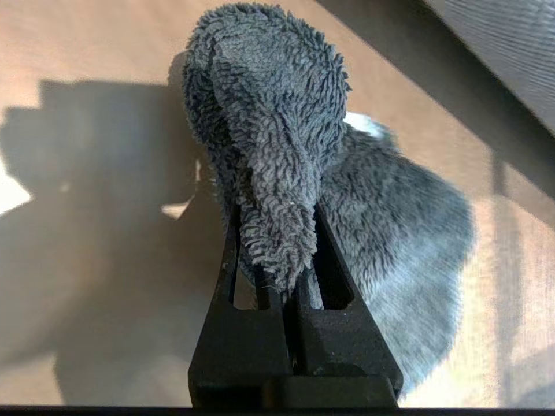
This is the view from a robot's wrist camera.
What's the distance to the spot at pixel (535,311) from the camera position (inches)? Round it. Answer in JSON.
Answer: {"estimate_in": 11}
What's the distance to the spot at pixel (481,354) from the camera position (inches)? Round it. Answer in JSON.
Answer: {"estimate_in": 10}
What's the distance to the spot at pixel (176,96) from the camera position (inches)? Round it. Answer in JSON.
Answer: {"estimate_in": 6}
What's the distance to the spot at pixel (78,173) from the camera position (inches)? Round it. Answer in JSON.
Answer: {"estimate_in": 5}
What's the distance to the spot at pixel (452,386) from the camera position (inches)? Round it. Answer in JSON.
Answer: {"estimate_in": 10}
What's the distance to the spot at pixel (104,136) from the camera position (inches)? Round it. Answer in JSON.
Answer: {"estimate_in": 6}
